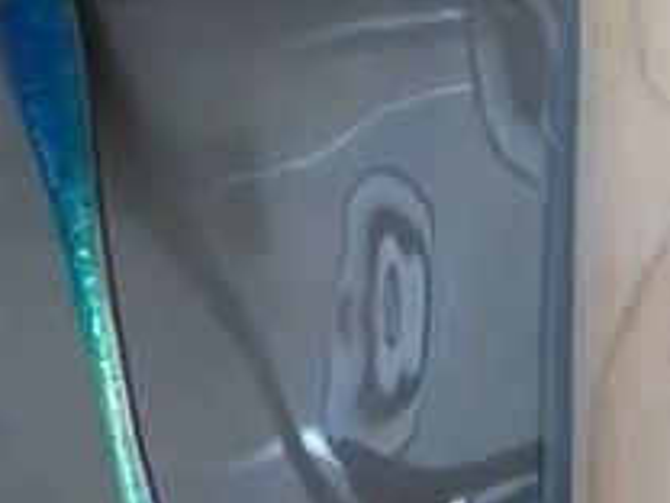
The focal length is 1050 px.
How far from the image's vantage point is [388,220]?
0.597 feet

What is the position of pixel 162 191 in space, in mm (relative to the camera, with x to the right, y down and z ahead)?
(-30, -10, 195)

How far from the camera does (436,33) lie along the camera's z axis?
0.182 meters

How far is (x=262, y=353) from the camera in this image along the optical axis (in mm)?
187

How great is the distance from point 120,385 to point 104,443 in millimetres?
12

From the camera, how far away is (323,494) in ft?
0.591

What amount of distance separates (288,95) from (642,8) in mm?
62

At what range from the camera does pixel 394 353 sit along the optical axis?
0.179 m

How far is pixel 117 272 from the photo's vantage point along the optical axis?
0.644ft

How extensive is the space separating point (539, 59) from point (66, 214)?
0.088 metres

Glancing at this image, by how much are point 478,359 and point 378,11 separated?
0.204 ft

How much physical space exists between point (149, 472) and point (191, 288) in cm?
3.4

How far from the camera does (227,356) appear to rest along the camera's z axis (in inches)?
7.43

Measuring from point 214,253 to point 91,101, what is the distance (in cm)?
3.7

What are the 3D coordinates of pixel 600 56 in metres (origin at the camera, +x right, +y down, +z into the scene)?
(0.045, -0.032, 0.175)

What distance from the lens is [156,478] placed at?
0.191m

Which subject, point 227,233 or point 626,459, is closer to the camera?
point 626,459

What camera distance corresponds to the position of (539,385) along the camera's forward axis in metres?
0.170

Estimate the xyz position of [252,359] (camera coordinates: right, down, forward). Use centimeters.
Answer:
(-1.4, 1.9, 18.7)
